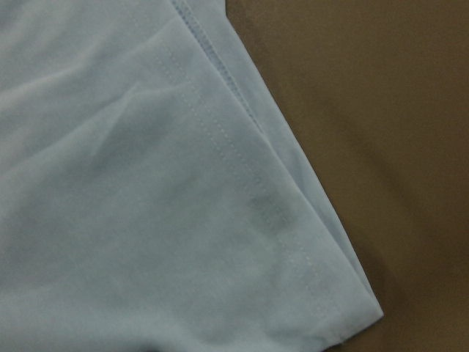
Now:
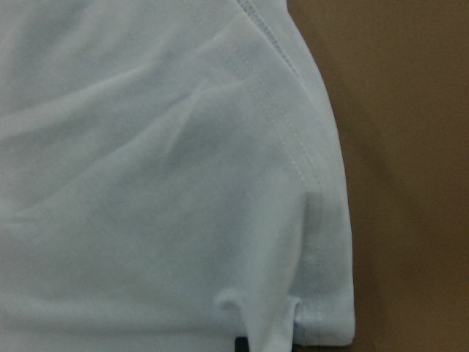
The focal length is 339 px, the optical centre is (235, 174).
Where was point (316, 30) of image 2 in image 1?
[250, 35]
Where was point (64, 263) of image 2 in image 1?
out of view
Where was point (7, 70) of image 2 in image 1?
out of view
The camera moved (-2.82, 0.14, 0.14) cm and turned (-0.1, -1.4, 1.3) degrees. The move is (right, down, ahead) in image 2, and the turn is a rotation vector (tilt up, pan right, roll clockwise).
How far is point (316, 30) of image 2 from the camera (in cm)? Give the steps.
In image 1: (250, 35)
Lens distortion: small
Corrected for the turn = (250, 35) rotated by (0.1, 1.4, -1.3) degrees = (255, 34)
Parallax in x = 255 - 316 = -61 px
Pixels from centre = 255 - 235 = 20 px
Depth = (focal length * move right - pixels from centre * move ahead) / parallax = (339 * (-2.82) - 20 * 0.14) / (-61) = (-955.98 - 2.8) / (-61) = -958.78 / (-61) = 15.7 cm
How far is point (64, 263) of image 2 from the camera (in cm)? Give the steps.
In image 1: out of view, so can't triangulate
Depth by eye ≈ 16.0 cm
